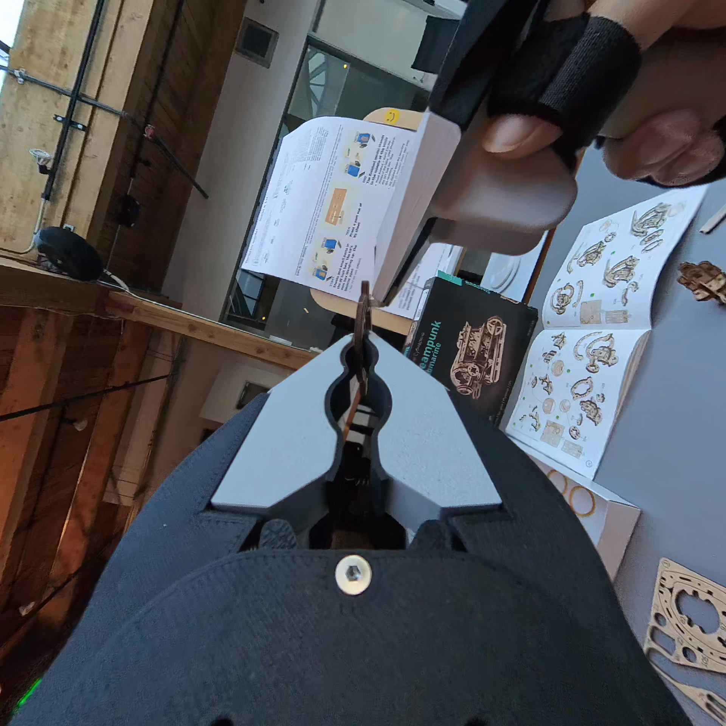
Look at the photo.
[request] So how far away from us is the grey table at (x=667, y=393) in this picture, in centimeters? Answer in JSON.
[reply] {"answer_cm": 25.7}
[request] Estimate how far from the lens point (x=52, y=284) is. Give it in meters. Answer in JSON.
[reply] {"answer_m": 2.076}
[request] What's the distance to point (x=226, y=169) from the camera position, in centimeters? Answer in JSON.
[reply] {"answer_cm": 377.4}
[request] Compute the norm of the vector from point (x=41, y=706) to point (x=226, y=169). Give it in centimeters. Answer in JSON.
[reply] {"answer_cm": 475.4}
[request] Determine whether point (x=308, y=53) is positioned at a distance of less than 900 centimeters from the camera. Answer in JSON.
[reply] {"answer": true}
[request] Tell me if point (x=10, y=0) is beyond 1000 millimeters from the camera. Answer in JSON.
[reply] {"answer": true}
